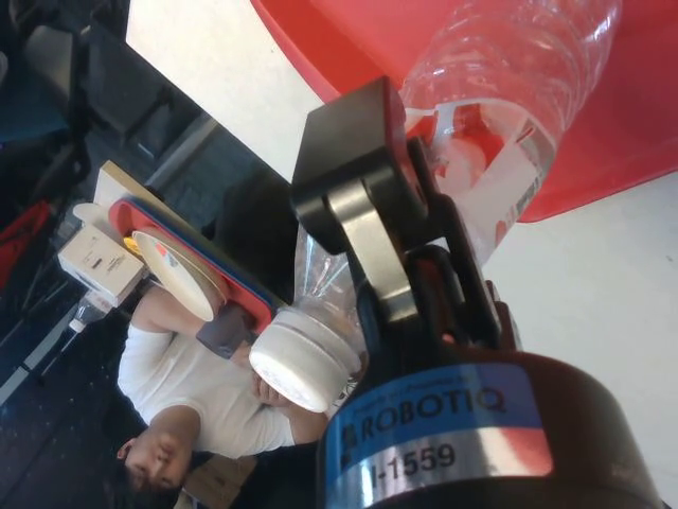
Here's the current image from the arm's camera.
(1) Between the point at (x=53, y=250) and the person, what's closest to the camera?
Solution: person
